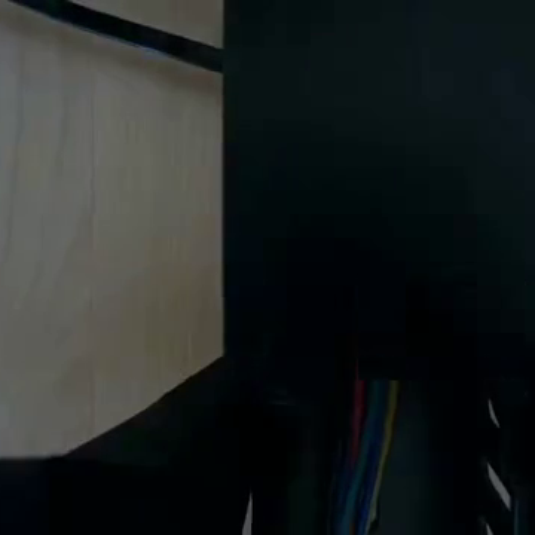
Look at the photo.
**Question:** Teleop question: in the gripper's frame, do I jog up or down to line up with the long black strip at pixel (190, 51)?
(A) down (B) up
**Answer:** B

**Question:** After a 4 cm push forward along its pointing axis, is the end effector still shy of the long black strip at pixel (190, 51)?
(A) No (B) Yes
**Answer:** A

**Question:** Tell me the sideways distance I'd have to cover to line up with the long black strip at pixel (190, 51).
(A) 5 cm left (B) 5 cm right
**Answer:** A

